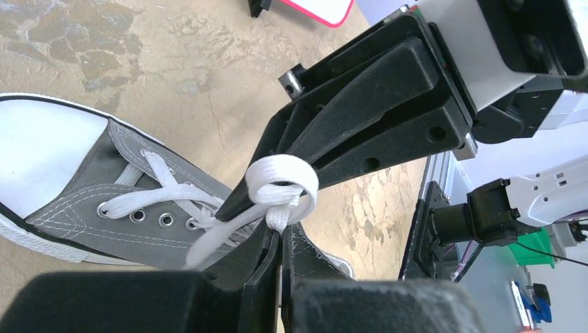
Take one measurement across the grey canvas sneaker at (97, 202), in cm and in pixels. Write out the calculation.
True size ≈ 8.5 cm
Edge pixels: (81, 260), (121, 121)
Apparent size = sqrt((121 - 81)^2 + (260 - 121)^2) = 145 px
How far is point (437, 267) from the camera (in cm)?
48.5
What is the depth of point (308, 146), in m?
0.143
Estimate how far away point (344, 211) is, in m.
0.378
